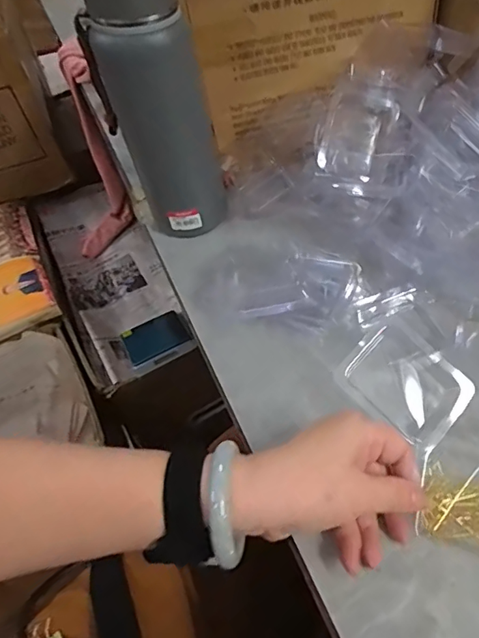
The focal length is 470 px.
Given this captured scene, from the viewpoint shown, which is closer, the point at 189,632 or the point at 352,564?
the point at 352,564

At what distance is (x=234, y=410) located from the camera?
397 mm

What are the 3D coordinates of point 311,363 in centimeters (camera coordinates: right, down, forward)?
(6.5, 3.7, 41.1)

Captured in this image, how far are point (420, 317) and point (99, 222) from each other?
2.866 feet

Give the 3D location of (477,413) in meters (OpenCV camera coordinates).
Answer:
(0.187, 0.073, 0.355)

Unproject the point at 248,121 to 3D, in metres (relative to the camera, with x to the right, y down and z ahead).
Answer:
(0.012, -0.231, 0.531)

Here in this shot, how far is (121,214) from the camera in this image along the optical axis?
1082 mm

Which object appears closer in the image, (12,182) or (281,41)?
(281,41)

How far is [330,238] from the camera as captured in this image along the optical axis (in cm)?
46.4

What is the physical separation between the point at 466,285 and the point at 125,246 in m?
0.808

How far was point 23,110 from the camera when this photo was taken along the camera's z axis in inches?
37.53

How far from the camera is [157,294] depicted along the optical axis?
3.188ft

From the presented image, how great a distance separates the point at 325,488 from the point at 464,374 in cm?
17.4

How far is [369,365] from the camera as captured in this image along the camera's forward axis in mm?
396

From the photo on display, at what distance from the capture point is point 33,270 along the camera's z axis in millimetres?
960

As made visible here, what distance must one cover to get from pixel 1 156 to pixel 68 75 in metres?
0.267

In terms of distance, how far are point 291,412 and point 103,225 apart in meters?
0.827

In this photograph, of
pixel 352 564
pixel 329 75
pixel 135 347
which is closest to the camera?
pixel 352 564

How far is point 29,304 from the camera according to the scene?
2.962 ft

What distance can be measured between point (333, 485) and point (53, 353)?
2.679ft

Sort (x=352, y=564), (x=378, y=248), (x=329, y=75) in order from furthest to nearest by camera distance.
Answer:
(x=329, y=75) > (x=378, y=248) > (x=352, y=564)

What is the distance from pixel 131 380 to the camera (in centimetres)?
83.5

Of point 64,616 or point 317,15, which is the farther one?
point 64,616
